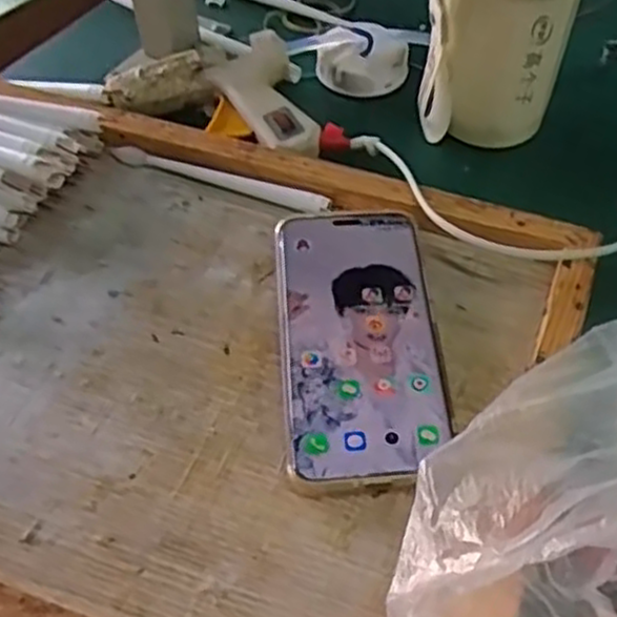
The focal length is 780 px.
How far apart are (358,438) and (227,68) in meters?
0.29

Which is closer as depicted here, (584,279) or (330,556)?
(330,556)

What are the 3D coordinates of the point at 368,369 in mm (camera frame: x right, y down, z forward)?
(30, 30, 377)

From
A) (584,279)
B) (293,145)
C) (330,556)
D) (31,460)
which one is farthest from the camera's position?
(293,145)

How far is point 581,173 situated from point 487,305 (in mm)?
138

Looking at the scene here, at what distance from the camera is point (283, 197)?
46.9 cm

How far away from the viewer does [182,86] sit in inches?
20.71

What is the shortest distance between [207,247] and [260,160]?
0.07 m

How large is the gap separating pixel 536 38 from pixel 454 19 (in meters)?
0.05

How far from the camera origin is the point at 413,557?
0.26 metres

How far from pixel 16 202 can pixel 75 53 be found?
0.799 feet

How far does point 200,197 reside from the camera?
1.575 feet

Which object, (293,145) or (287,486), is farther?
(293,145)

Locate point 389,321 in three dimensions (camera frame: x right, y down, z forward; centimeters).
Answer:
(4.2, 0.7, 39.5)

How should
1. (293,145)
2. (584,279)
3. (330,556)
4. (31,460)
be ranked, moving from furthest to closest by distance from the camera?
(293,145) → (584,279) → (31,460) → (330,556)

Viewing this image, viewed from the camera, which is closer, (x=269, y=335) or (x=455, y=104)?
(x=269, y=335)

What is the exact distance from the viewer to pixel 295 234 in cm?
43.4

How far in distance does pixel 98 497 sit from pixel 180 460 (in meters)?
0.04

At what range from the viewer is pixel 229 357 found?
402 mm

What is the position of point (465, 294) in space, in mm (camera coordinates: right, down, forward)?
(86, -7, 423)

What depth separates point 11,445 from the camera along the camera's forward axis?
0.37 meters

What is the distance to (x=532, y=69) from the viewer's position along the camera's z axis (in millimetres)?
458

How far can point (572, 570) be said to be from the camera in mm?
278
